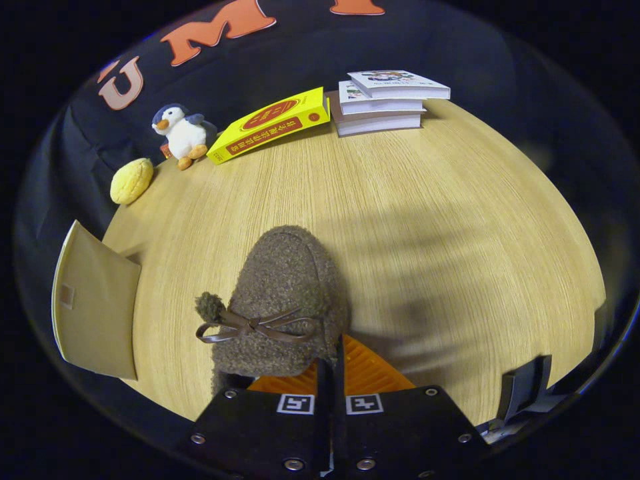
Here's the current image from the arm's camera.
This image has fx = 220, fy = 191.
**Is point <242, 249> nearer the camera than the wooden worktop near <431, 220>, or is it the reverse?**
wooden worktop near <431, 220>

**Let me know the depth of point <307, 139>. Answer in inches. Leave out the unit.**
14.6

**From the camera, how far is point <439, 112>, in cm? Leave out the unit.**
34.0

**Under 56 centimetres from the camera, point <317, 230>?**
yes

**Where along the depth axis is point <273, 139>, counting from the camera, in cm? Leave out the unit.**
36.3

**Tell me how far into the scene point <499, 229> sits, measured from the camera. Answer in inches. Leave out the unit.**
7.3

